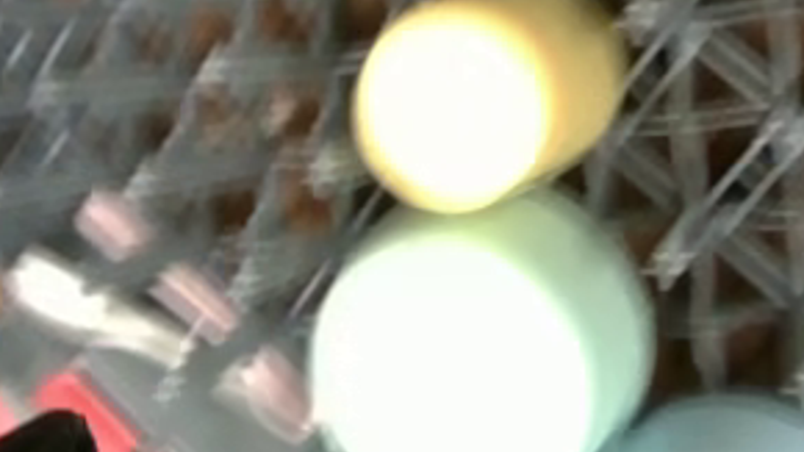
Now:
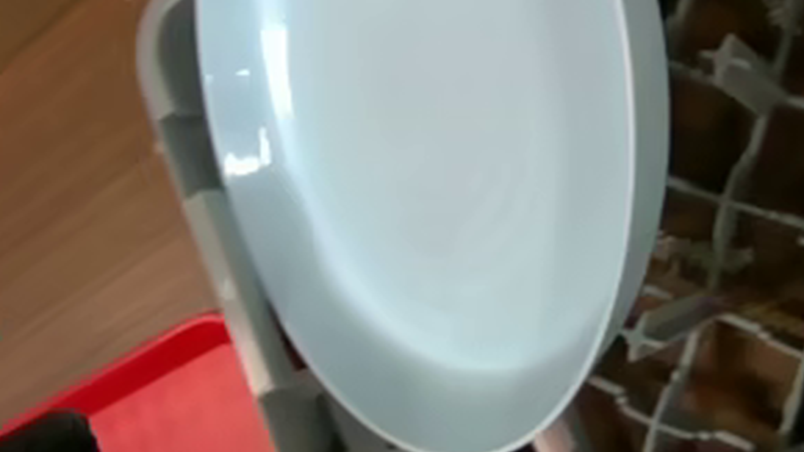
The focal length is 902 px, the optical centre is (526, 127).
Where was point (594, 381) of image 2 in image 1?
[222, 242]
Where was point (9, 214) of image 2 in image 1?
out of view
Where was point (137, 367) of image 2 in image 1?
out of view
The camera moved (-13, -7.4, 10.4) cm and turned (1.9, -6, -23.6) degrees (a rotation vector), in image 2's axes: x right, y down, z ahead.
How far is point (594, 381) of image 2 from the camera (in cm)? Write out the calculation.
Same point in image 1: (222, 242)
Lens distortion: small
With the camera's turn undone = (222, 242) rotated by (-1.9, 6, 23.6) degrees = (295, 159)
Parallax in x = 295 - 594 = -299 px
Pixels from centre = 295 - 526 = -231 px
Depth = (focal length * move right - pixels from centre * move ahead) / parallax = (902 * (-13) - (-231) * 10.4) / (-299) = (-11726 - (-2402.4)) / (-299) = -9323.6 / (-299) = 31.2 cm
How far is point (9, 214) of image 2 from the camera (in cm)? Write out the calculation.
Same point in image 1: out of view, so can't triangulate
Estimated depth: about 46.3 cm
